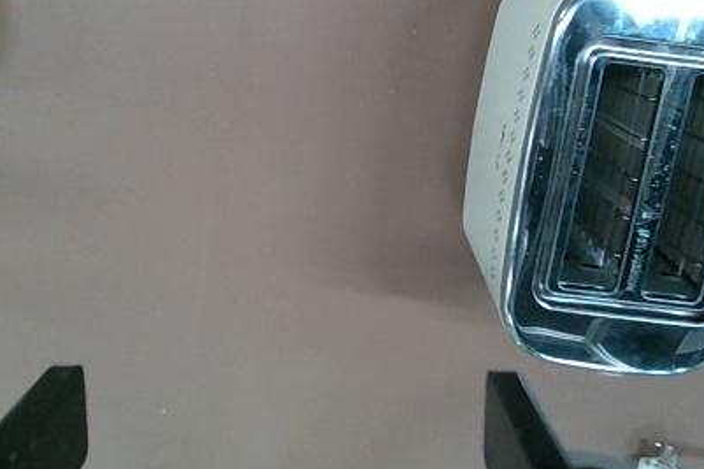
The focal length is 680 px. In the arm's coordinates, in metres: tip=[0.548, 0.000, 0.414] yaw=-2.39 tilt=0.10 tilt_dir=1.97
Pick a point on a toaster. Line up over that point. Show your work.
Toaster: at (645, 86)
Where the gripper would land: (335, 104)
Gap right in the picture ≈ 0.191 m
Gap up in the picture ≈ 0.035 m
Picture right, in the arm's axes = (cos(yaw), sin(yaw)) = (cos(-2.39), sin(-2.39)) = (-0.731, -0.683)
Picture up, in the arm's axes = (-sin(yaw), cos(yaw)) = (0.683, -0.731)
Move = gap right · picture right + gap up · picture up = 0.191 · (-0.731, -0.683) + 0.035 · (0.683, -0.731) = (-0.116, -0.156) m
Target = tip + move = (0.548, 0.000) + (-0.116, -0.156) = (0.432, -0.156) m
Length of the move = √((-0.116)² + (-0.156)²) = 0.194 m
Lined up already (within 0.02 m)? 0.194 ≥ 0.02, so no
